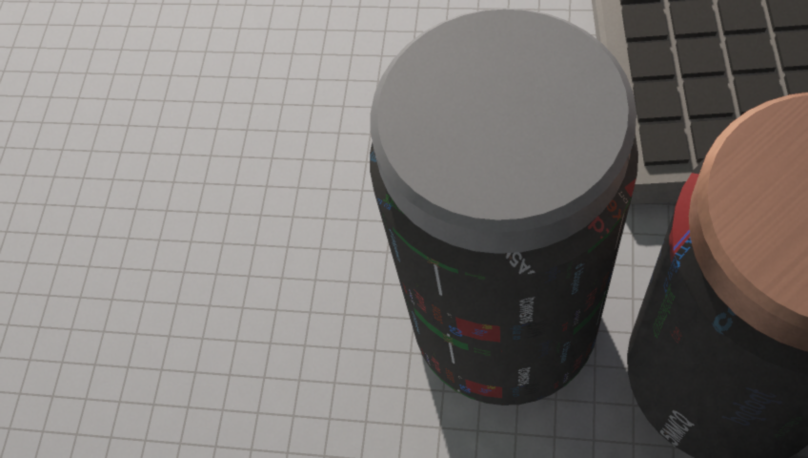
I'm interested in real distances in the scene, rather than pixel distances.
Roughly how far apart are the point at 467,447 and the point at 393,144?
145 mm

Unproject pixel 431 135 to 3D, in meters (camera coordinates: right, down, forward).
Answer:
(0.006, -0.021, 0.207)

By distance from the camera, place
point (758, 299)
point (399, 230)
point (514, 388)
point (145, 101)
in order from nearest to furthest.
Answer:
point (758, 299) → point (399, 230) → point (514, 388) → point (145, 101)

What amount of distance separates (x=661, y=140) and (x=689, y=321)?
128mm

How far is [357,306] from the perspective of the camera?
34.1 cm

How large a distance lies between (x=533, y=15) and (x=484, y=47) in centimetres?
1.5

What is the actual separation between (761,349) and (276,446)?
17.6 cm

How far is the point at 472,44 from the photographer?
0.217 m

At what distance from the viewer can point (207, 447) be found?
0.323 metres

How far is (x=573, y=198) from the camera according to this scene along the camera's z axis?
0.196 metres

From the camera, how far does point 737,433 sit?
0.260m

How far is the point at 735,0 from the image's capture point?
0.363m

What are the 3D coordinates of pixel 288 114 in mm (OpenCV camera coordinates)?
(-49, -48, 383)

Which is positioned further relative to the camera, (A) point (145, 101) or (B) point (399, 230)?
(A) point (145, 101)

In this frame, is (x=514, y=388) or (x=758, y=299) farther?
(x=514, y=388)

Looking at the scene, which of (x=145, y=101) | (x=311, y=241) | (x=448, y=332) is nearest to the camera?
(x=448, y=332)

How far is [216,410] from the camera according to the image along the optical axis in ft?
1.078

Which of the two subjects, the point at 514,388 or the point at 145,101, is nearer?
the point at 514,388

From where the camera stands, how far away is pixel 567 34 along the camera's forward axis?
215mm

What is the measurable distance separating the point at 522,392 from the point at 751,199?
118mm

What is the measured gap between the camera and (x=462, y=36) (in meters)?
0.218

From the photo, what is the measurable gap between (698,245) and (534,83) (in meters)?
0.054

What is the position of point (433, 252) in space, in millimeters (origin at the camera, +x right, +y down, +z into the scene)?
(7, 6, 215)
